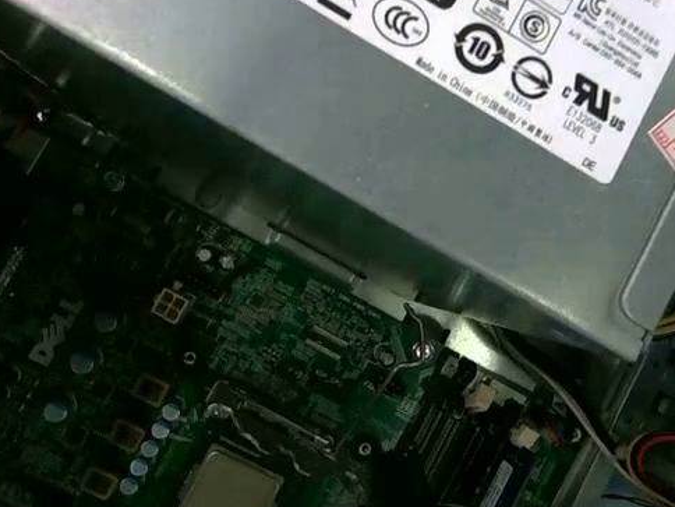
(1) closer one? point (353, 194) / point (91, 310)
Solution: point (353, 194)
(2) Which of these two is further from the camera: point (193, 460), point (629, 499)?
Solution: point (629, 499)
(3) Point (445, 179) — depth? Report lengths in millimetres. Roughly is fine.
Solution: 73
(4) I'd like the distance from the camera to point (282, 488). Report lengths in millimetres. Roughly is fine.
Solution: 206
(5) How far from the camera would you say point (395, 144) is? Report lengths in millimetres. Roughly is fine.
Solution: 73
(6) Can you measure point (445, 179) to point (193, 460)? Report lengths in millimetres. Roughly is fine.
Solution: 170
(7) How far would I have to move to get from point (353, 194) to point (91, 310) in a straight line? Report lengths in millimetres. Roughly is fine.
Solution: 165
